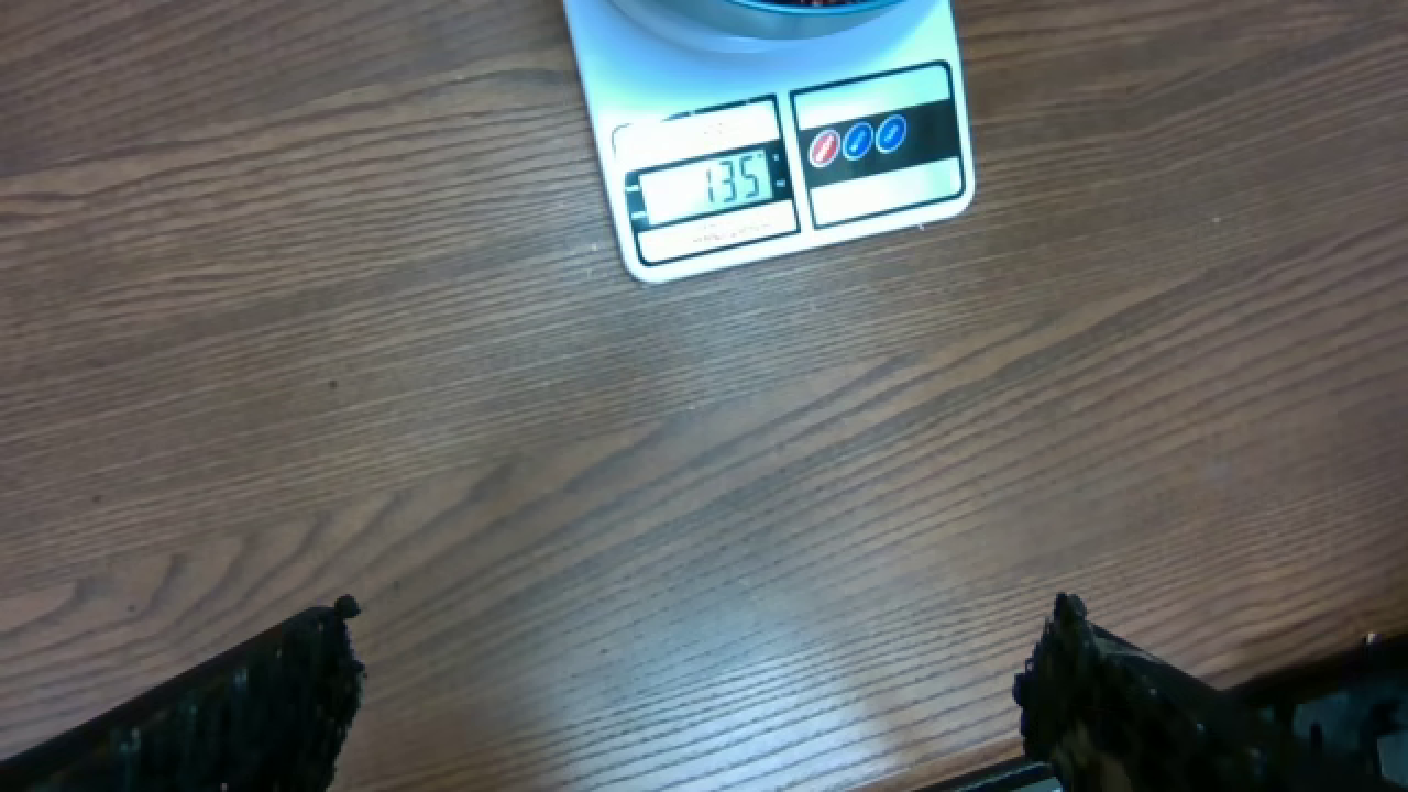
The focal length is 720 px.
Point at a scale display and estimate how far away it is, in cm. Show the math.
Location: (727, 183)
Endpoints: (645, 200), (768, 173)
Size in the image = sqrt((768 - 645)^2 + (200 - 173)^2) = 126 px
Actual size ≈ 5.1 cm
Distance = focal length * actual size / size in the image = 720 * 5.1 / 126 = 29.1 cm
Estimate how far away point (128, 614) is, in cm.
30.1
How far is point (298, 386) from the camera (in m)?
0.30
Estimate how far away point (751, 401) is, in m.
0.32
